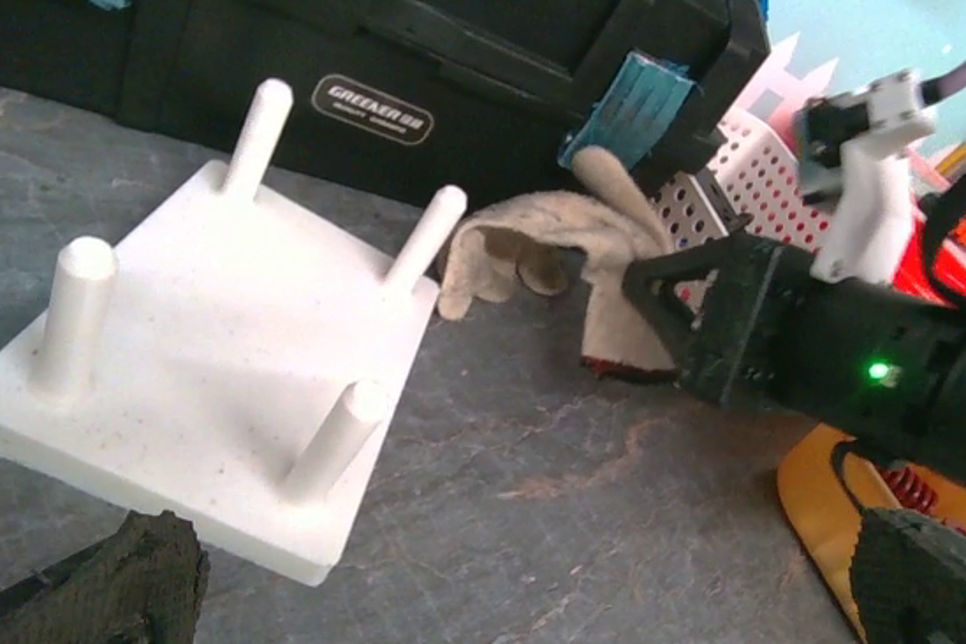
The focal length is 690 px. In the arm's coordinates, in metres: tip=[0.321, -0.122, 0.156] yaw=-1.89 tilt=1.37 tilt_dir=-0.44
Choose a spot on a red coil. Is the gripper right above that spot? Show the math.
Red coil: at (908, 486)
Going straight down, the gripper lands: below the picture
Gap right in the picture ≈ 0.341 m
Gap up in the picture ≈ 0.232 m
Picture right, in the arm's axes = (cos(yaw), sin(yaw)) = (cos(-1.89), sin(-1.89)) = (-0.314, -0.949)
Picture up, in the arm's axes = (-sin(yaw), cos(yaw)) = (0.949, -0.314)
Move = gap right * picture right + gap up * picture up = 0.341 * (-0.314, -0.949) + 0.232 * (0.949, -0.314) = (0.113, -0.396) m
Goal = tip + move = (0.321, -0.122) + (0.113, -0.396) = (0.434, -0.518) m
Length of the move = sqrt(0.113^2 + (-0.396)^2) = 0.412 m
Lined up (within 0.02 m)? 0.412 >= 0.02, so no
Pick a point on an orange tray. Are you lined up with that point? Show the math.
Orange tray: at (820, 516)
Going straight down, the gripper lands: below the picture
Gap right in the picture ≈ 0.245 m
Gap up in the picture ≈ 0.177 m
Picture right, in the arm's axes = (cos(yaw), sin(yaw)) = (cos(-1.89), sin(-1.89)) = (-0.314, -0.949)
Picture up, in the arm's axes = (-sin(yaw), cos(yaw)) = (0.949, -0.314)
Move = gap right * picture right + gap up * picture up = 0.245 * (-0.314, -0.949) + 0.177 * (0.949, -0.314) = (0.091, -0.288) m
Goal = tip + move = (0.321, -0.122) + (0.091, -0.288) = (0.412, -0.410) m
Length of the move = sqrt(0.091^2 + (-0.288)^2) = 0.302 m
Lined up (within 0.02 m)? 0.302 >= 0.02, so no
